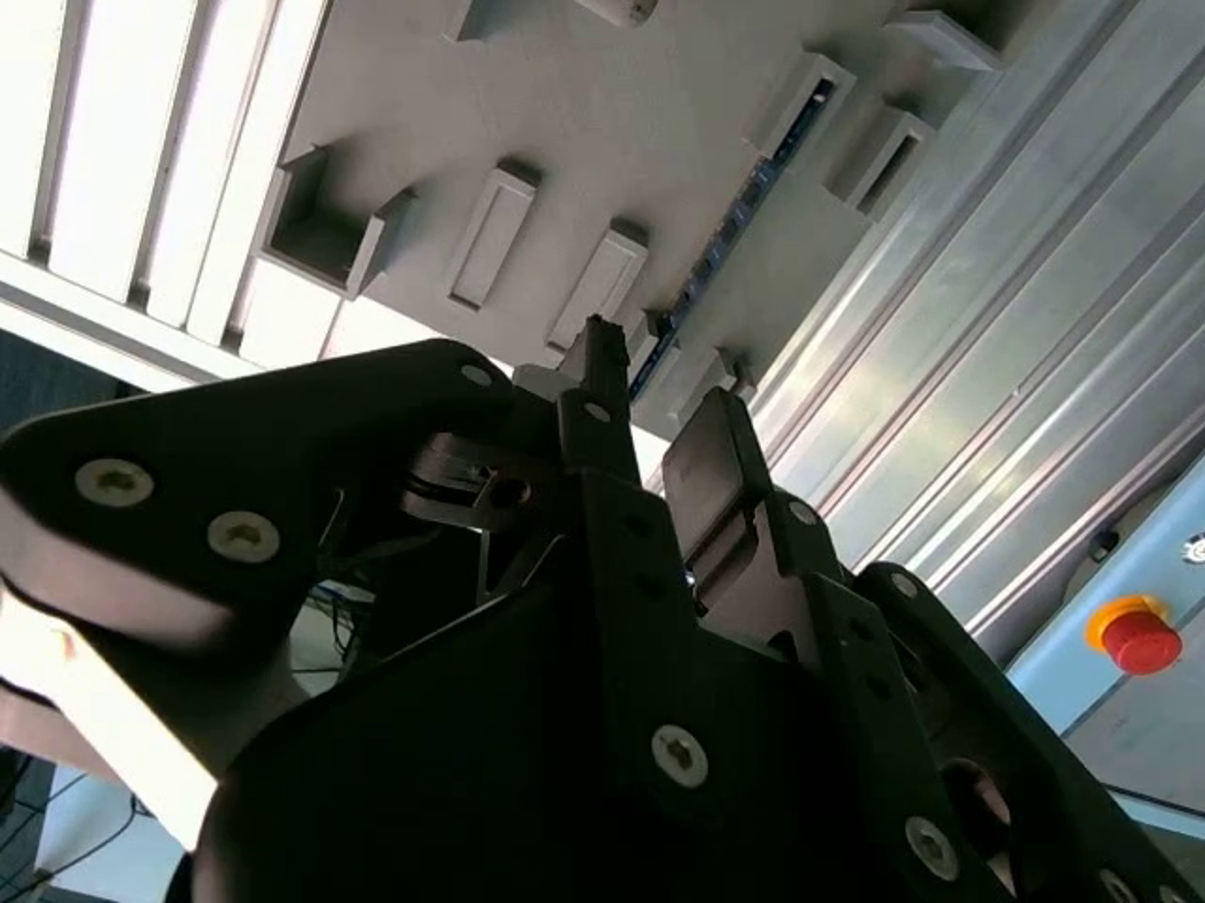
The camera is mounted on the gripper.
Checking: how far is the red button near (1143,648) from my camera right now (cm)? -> 33.5 cm.
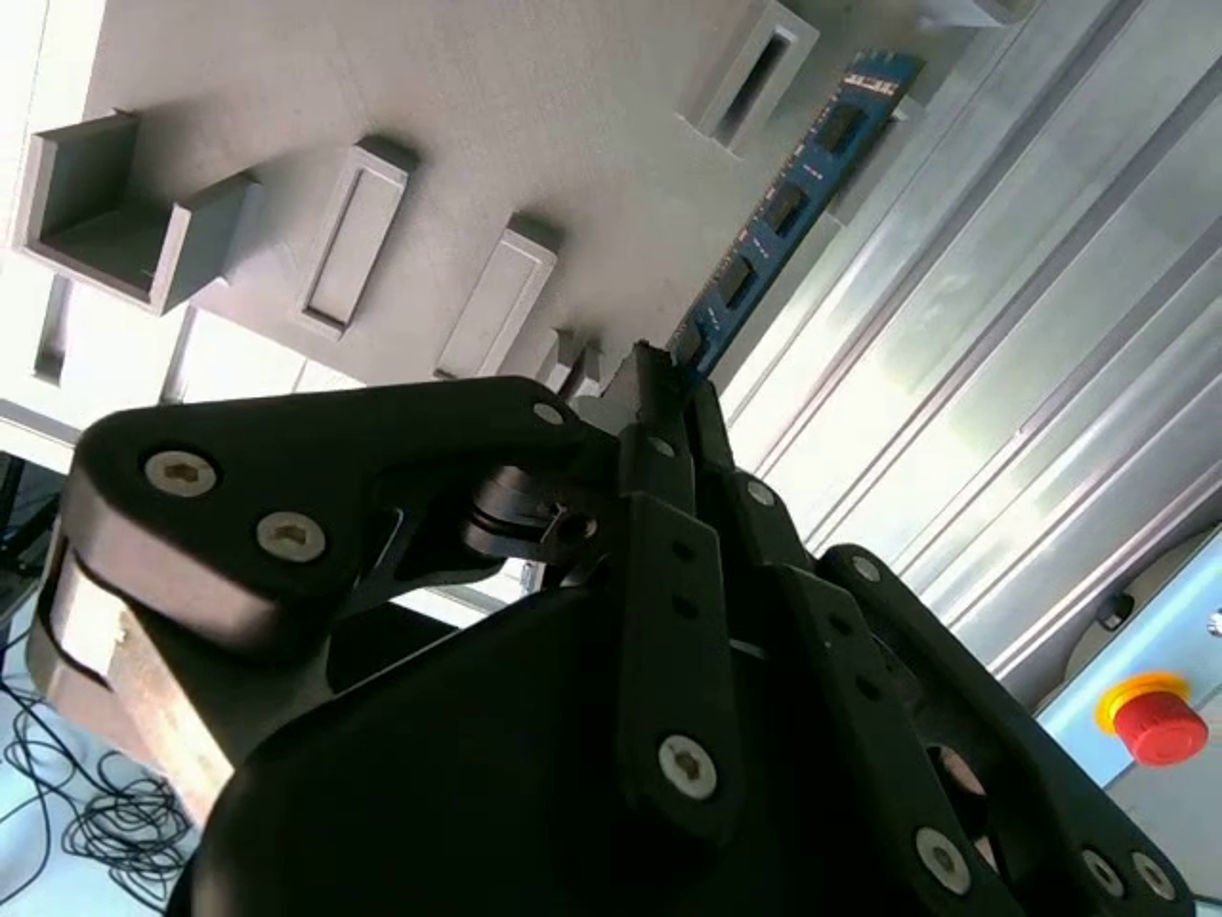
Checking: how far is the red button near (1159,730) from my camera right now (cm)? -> 28.3 cm.
